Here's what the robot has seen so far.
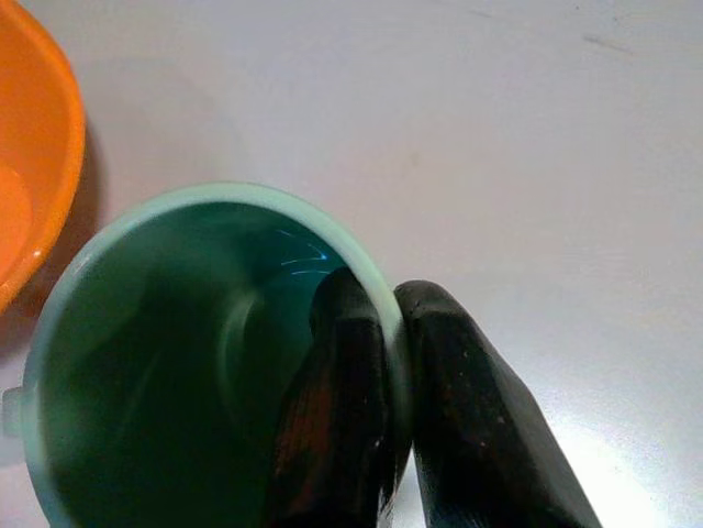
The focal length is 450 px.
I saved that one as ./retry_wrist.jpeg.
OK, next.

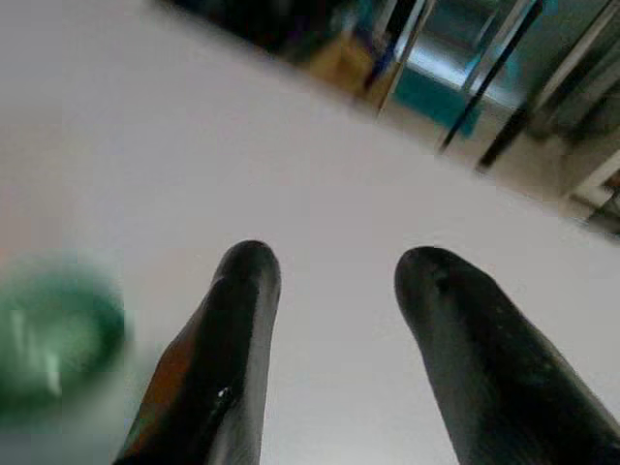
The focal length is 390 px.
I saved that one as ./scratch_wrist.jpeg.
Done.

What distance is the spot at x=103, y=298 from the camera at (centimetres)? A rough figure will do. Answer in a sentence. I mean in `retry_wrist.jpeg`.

Its depth is about 9 centimetres.

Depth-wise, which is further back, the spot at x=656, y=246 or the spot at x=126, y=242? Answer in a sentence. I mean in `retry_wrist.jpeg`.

The spot at x=656, y=246 is deeper.

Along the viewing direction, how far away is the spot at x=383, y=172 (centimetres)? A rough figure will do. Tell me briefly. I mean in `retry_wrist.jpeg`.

Close to 20 centimetres.

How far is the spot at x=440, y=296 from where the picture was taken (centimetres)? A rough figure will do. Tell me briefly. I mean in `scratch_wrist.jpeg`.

8 centimetres.

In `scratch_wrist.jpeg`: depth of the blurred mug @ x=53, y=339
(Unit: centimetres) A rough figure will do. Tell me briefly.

25 centimetres, roughly.

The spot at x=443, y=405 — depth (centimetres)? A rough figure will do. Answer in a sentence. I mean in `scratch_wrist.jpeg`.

I'd say 8 centimetres.

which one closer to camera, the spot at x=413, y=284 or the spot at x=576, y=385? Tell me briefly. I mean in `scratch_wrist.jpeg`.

Going with the spot at x=576, y=385.

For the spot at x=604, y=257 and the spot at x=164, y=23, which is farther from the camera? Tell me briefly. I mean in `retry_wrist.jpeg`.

the spot at x=164, y=23

